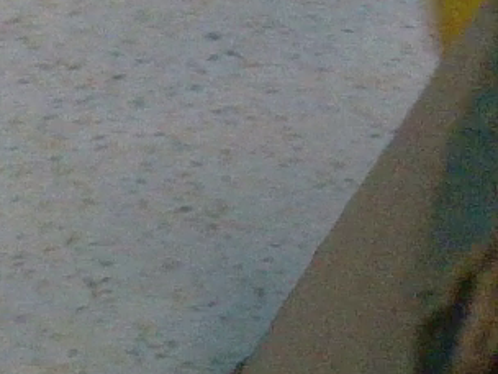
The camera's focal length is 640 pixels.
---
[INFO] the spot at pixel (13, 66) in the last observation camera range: 20.6 centimetres.
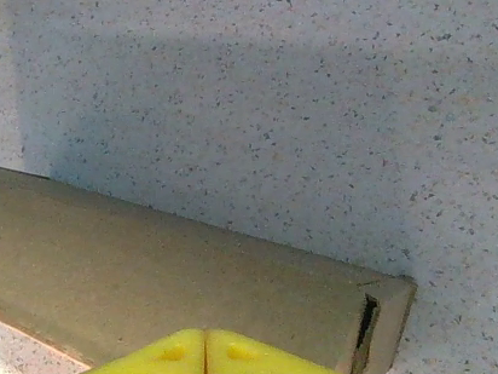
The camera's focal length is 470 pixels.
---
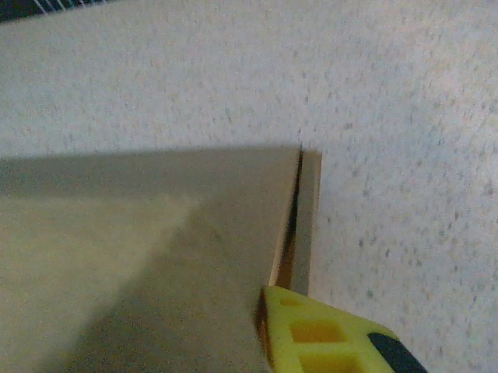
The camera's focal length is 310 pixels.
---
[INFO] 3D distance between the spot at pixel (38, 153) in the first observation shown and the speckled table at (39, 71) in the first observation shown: 3.0 centimetres.
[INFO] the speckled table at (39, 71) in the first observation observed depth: 20.8 centimetres.
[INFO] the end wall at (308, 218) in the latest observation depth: 15.7 centimetres.
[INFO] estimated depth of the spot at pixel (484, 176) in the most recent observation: 19.6 centimetres.
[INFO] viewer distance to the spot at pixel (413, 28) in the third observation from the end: 24.7 centimetres.
